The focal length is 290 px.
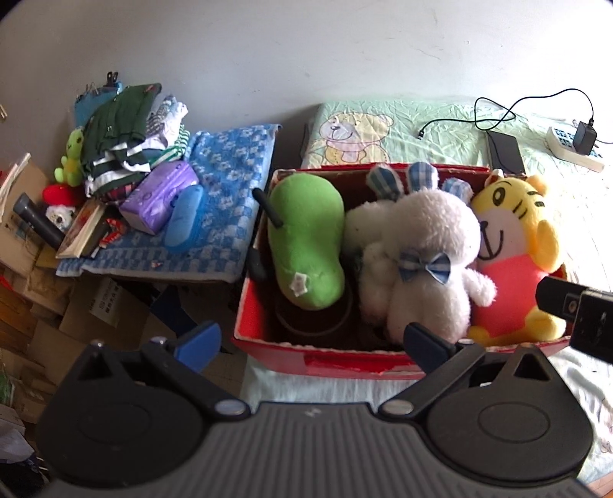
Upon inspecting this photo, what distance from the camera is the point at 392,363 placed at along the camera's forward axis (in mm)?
189

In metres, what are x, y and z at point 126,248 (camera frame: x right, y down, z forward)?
(-0.382, -0.011, 0.482)

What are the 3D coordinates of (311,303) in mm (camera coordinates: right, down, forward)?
(-3, 38, 221)

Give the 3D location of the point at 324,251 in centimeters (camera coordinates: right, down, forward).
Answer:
(0.7, -0.3, 23.2)

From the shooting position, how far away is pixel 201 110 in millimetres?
676

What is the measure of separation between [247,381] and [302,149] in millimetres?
626

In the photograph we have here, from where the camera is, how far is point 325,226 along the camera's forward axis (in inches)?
9.48

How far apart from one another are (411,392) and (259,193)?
0.632 feet

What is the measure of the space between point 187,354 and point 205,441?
0.060 meters

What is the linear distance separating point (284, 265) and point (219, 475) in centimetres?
19.4

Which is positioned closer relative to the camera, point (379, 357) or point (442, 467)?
point (442, 467)

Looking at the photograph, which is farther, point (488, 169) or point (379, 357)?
point (488, 169)

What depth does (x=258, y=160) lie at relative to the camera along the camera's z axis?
544 millimetres

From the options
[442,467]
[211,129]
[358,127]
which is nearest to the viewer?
[442,467]

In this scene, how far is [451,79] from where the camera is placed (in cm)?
51.5

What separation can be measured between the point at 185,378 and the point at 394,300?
0.175 metres

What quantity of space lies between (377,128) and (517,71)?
1.325 feet

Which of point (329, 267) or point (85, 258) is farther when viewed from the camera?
point (85, 258)

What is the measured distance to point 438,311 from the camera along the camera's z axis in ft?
0.611

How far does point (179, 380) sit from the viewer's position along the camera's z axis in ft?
0.220

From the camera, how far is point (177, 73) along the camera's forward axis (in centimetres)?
57.2

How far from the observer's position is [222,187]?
51.9 cm

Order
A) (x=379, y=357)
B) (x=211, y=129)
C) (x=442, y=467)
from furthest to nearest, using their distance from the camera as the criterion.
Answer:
(x=211, y=129), (x=379, y=357), (x=442, y=467)
